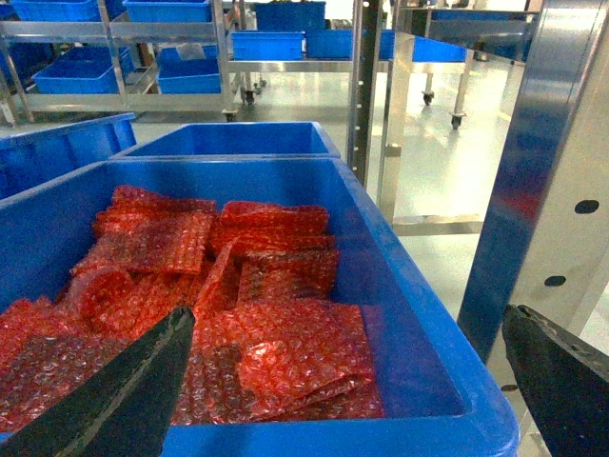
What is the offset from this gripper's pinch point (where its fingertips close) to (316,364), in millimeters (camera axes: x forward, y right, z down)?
(150, -5, 61)

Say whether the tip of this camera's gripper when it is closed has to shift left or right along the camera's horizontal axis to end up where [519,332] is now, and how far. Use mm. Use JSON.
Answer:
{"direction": "right", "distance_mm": 43}

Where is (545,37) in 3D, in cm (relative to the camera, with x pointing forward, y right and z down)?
(18.9, 11.7, -9.9)

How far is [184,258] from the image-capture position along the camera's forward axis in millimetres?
405

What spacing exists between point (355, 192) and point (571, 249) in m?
0.20

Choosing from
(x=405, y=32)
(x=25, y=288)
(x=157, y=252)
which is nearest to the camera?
(x=25, y=288)

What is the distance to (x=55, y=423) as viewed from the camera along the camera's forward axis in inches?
2.46

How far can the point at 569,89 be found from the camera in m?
0.18

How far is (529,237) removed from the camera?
218 millimetres

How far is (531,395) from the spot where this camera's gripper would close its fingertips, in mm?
47

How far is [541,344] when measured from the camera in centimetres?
8.6

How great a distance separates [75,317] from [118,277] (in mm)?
47

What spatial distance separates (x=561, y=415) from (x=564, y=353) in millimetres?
13

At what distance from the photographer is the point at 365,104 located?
811 mm

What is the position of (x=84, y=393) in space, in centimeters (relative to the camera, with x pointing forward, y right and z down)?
(6.9, -4.1, 2.9)

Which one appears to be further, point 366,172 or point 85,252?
point 366,172

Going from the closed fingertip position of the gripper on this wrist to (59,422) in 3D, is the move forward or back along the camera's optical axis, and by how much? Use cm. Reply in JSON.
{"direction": "back", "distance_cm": 3.8}

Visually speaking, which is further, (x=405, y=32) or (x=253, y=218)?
(x=405, y=32)

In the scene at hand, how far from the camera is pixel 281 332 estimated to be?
0.28 meters

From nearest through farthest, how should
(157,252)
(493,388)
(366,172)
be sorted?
(493,388)
(157,252)
(366,172)

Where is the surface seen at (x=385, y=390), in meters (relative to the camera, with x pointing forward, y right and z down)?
(0.227, 0.045, 0.092)

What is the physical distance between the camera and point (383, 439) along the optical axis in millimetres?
120

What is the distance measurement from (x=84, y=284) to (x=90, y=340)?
0.09 metres

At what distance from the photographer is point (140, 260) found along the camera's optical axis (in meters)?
0.40

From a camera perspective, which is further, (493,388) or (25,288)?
(25,288)

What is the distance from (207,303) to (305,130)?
742 mm

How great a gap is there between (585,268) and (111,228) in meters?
0.48
